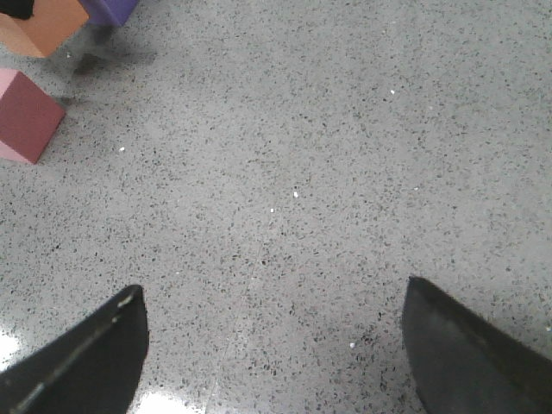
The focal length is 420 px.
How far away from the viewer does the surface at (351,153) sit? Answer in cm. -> The surface at (351,153) sits about 31.5 cm away.
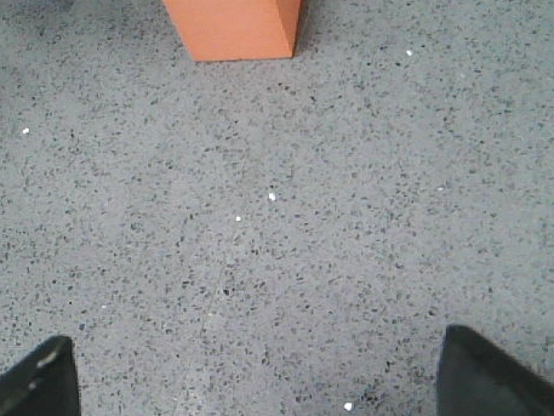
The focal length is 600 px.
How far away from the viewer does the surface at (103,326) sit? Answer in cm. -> The surface at (103,326) sits about 29.6 cm away.
